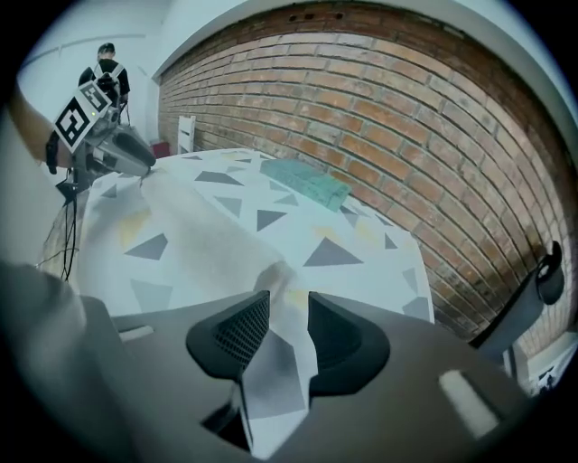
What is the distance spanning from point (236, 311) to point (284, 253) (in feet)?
0.386

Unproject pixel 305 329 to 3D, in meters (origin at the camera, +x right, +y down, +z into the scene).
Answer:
(0.015, 0.103, 0.113)

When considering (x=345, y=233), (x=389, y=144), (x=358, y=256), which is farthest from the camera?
(x=389, y=144)

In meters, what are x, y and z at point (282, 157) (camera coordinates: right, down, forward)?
(-0.034, -0.269, 0.512)

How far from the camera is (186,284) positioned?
0.113 metres

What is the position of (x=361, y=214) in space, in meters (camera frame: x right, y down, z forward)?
(0.197, -0.028, 0.352)

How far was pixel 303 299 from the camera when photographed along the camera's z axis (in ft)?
0.453

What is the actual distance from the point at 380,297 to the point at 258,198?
275mm

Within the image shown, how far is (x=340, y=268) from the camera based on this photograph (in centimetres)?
18.8

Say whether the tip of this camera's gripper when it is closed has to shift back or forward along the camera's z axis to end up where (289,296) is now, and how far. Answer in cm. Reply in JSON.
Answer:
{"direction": "forward", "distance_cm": 3.1}

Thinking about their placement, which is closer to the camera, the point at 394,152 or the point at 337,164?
the point at 394,152

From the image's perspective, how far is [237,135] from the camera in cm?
58.4

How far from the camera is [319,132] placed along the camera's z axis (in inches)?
15.64

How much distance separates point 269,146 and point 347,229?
0.469 m

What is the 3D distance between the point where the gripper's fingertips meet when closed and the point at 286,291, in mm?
40

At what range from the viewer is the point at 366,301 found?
0.495 ft

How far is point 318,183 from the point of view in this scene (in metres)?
0.342

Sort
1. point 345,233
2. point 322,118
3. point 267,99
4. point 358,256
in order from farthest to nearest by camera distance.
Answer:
1. point 267,99
2. point 322,118
3. point 345,233
4. point 358,256

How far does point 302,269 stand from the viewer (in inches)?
6.70

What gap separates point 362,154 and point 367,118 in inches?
4.35

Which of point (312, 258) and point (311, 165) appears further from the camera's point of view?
point (311, 165)

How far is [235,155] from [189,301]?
0.509m

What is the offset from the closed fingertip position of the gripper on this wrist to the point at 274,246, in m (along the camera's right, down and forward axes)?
(-0.016, -0.023, 0.080)

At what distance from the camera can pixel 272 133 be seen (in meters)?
0.488

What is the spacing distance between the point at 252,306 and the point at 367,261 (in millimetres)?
206

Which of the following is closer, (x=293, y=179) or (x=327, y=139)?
(x=293, y=179)

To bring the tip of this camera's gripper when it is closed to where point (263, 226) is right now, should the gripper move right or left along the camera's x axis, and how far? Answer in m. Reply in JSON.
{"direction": "left", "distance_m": 0.037}
